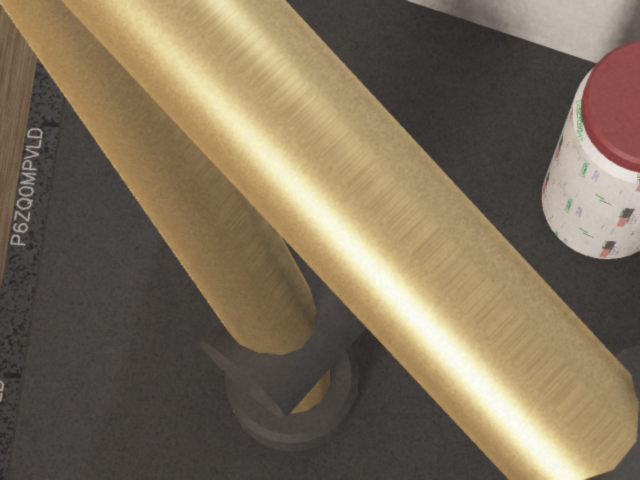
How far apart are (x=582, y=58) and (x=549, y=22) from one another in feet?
0.131

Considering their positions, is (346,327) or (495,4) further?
(495,4)

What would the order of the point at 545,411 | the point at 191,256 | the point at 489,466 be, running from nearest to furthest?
the point at 545,411, the point at 191,256, the point at 489,466

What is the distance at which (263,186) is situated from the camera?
1.193 feet

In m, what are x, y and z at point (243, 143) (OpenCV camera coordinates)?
(-0.019, -0.024, 0.360)

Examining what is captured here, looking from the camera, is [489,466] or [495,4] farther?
[495,4]

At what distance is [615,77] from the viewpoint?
71.3cm

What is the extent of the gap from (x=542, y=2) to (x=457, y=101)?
80 millimetres

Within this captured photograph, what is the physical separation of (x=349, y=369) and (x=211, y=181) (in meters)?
0.260

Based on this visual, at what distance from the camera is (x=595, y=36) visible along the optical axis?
33.43 inches

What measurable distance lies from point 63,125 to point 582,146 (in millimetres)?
324

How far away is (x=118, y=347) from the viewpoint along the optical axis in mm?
830

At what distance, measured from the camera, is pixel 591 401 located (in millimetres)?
363

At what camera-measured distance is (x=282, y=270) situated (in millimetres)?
629

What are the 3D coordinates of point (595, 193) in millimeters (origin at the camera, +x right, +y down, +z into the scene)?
(143, -24, 750)

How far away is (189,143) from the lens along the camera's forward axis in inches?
20.82

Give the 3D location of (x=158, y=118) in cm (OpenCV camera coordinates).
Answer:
(-5.7, -4.3, 50.8)

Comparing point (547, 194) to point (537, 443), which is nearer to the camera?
point (537, 443)

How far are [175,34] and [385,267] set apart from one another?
7.7cm

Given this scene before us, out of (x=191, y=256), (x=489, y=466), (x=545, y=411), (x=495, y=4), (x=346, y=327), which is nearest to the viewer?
(x=545, y=411)

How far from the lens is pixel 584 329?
14.76 inches

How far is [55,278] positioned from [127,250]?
0.147 feet

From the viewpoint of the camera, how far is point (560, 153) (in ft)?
2.532
